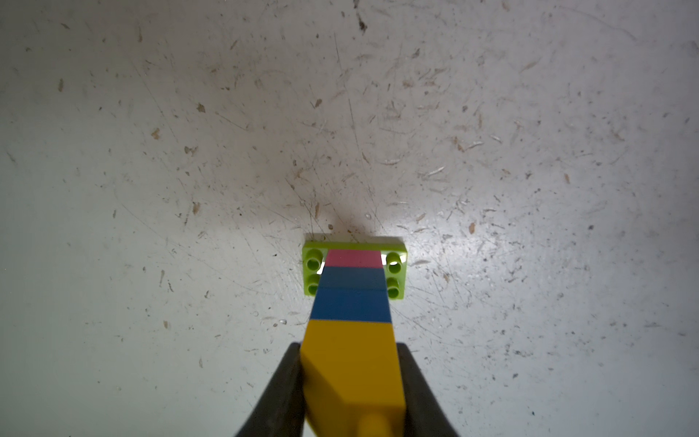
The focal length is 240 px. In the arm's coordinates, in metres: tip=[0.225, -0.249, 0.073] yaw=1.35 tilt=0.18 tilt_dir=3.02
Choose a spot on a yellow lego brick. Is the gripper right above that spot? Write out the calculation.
Yellow lego brick: at (353, 383)
Spot straight below the gripper: (350, 271)
Offset right in the image ≈ 0.003 m
Offset up in the image ≈ 0.015 m (measured parallel to the ground, though from here the point appears below the landing spot)
Image right, in the arm's axes = (cos(yaw), sin(yaw)) = (cos(1.35), sin(1.35)) = (0.219, 0.976)
Image up, in the arm's axes = (-sin(yaw), cos(yaw)) = (-0.976, 0.219)
Move = offset right · image right + offset up · image up = 0.003 · (0.219, 0.976) + 0.015 · (-0.976, 0.219) = (-0.014, 0.006) m
New position = tip + move = (0.225, -0.249) + (-0.014, 0.006) = (0.211, -0.243) m
Length of the move = √((-0.014)² + 0.006²) = 0.015 m
Lined up (within 0.02 m)? 0.015 < 0.02, so yes
